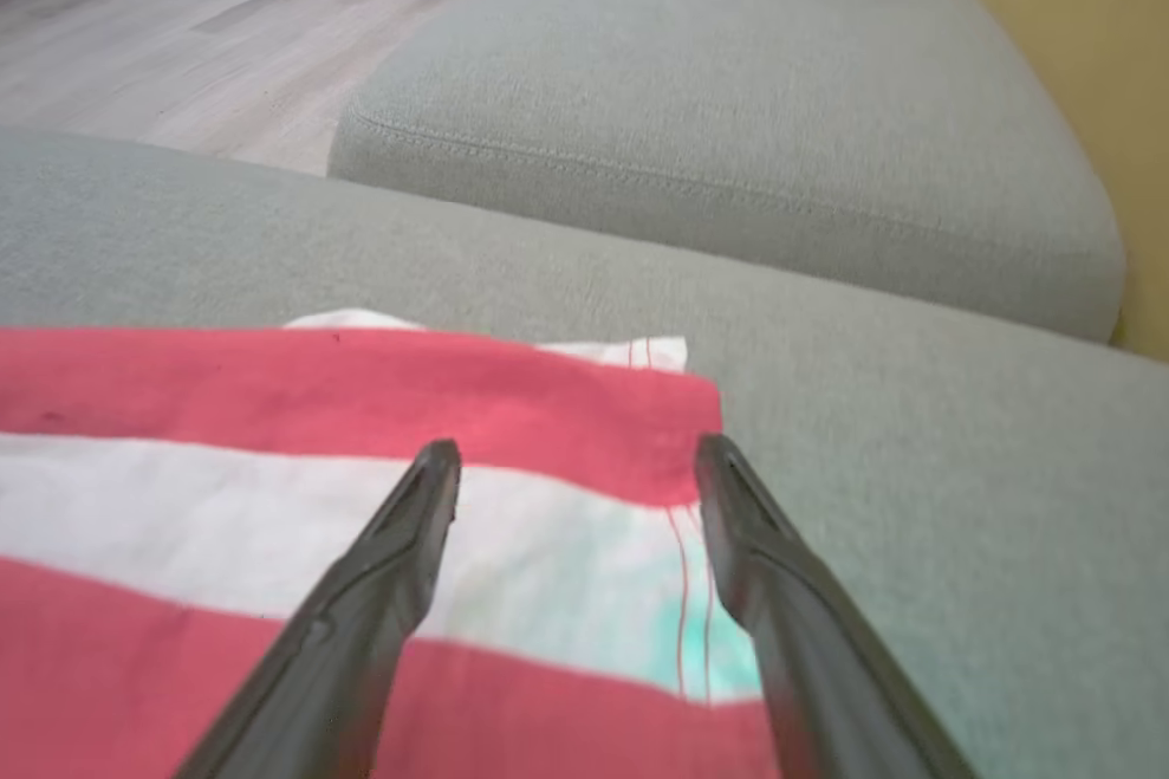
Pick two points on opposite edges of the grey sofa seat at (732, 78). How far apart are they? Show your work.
Real span ≈ 48.4 cm
Opposite edges: (442, 16), (1080, 153)
Span in the image = √((1080 - 442)² + (153 - 16)²) = 653 px
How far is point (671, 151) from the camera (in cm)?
36.1
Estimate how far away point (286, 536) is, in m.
0.123
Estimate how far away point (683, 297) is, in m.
0.217
